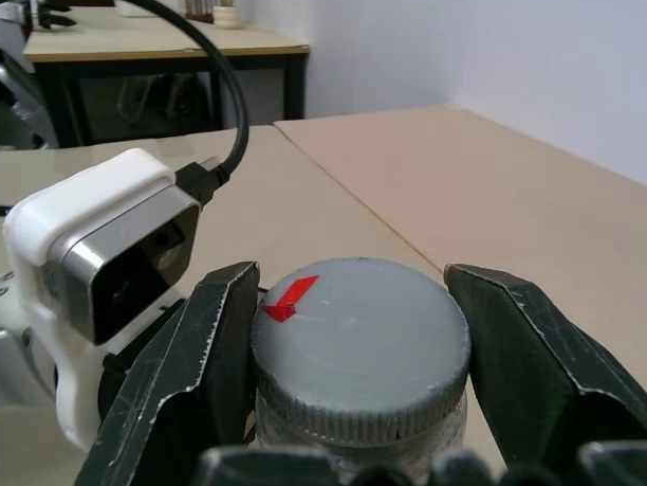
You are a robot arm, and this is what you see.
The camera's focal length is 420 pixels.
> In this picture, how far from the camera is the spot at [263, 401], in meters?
0.084m.
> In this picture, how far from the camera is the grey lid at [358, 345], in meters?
0.081m.
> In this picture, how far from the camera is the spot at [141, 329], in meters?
0.155m.
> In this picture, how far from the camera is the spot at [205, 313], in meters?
0.071m.
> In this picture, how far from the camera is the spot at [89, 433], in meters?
0.146m.
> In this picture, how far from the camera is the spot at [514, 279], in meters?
0.083m.
